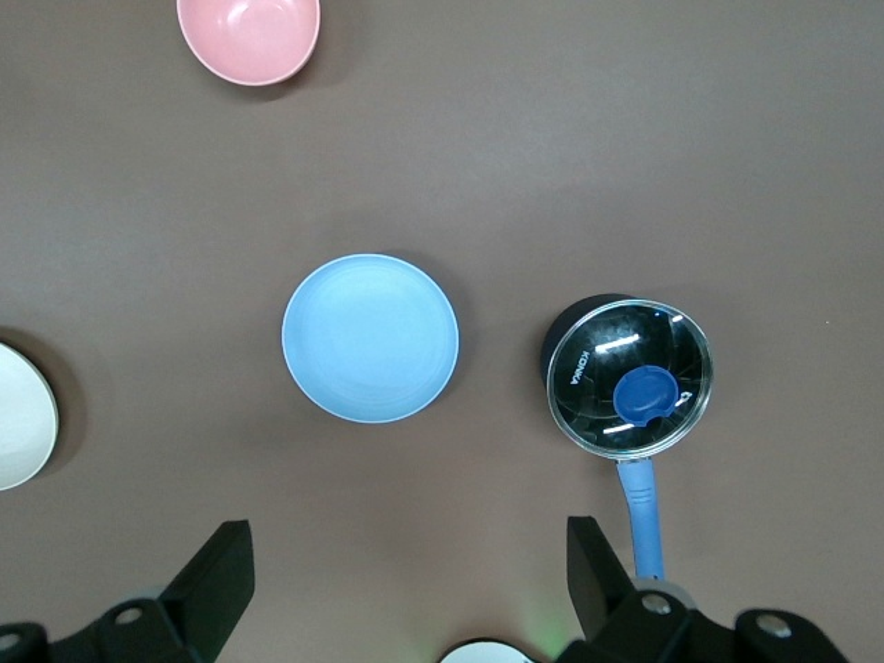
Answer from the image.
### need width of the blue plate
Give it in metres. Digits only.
0.200

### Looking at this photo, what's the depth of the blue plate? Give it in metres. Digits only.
0.626

